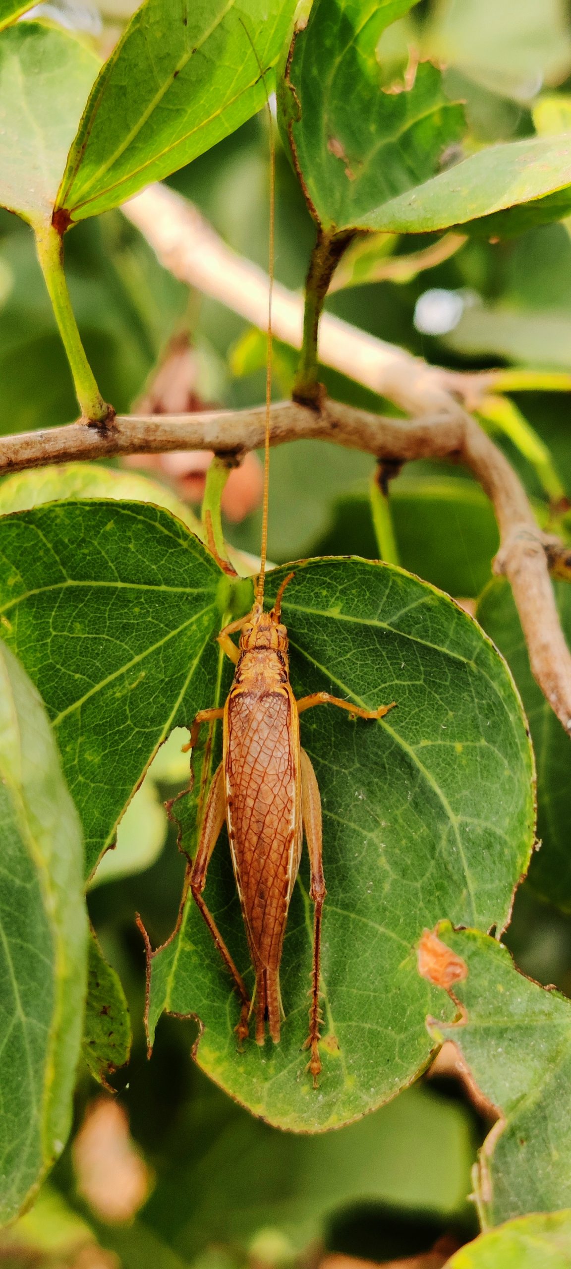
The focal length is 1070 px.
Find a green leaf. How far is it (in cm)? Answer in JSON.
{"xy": [377, 839], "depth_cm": 6.4}
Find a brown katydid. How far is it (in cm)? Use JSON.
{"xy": [261, 787], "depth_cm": 7.1}
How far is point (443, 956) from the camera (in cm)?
6.0
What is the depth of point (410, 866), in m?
0.06
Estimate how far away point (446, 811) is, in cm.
6.3
